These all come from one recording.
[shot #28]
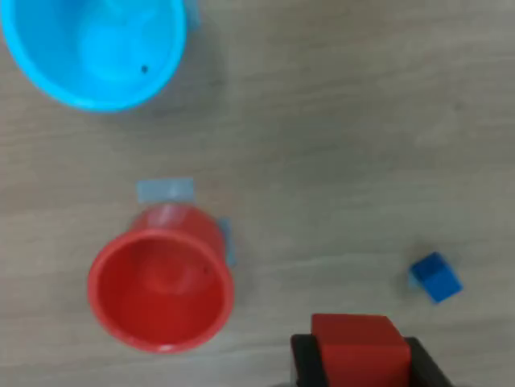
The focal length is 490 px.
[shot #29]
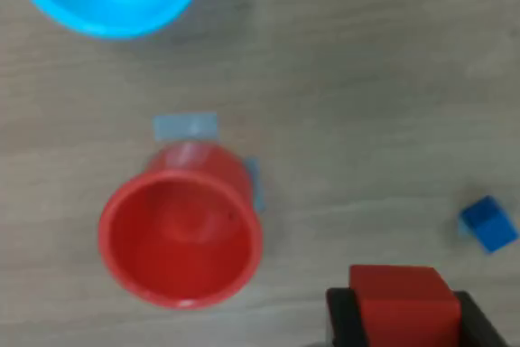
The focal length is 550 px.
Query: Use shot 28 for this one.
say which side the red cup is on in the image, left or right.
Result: Left.
